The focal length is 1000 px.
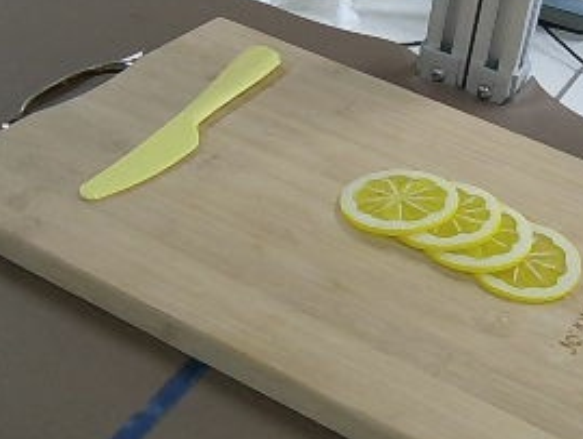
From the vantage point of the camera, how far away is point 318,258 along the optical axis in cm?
47.0

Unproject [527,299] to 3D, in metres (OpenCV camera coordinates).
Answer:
(0.108, 0.037, 0.452)

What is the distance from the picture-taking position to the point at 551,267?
470 mm

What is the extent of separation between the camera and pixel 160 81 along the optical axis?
0.586 m

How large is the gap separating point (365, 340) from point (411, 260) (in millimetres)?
59

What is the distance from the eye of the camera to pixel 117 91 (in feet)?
1.875

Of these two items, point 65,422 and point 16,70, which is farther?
point 16,70

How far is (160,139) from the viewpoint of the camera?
0.532 metres

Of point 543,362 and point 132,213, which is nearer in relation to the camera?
point 543,362

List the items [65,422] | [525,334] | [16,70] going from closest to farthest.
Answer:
[65,422] → [525,334] → [16,70]

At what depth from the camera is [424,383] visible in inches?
16.19

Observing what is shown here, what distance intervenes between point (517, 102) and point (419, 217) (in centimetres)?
17.0

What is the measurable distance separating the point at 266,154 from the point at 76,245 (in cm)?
11.5

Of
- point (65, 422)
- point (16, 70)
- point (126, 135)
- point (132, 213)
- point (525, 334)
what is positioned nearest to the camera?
point (65, 422)

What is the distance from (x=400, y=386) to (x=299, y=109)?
21.3 centimetres

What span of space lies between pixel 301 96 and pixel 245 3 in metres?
0.156

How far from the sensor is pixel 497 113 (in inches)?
23.93

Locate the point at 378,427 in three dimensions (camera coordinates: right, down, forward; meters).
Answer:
(0.034, 0.081, 0.395)

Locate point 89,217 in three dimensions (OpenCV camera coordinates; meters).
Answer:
(-0.092, -0.001, 0.483)

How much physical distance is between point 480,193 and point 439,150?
57 mm

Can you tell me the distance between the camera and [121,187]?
1.642 ft

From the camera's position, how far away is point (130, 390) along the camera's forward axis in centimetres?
42.3

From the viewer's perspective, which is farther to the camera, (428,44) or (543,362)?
(428,44)
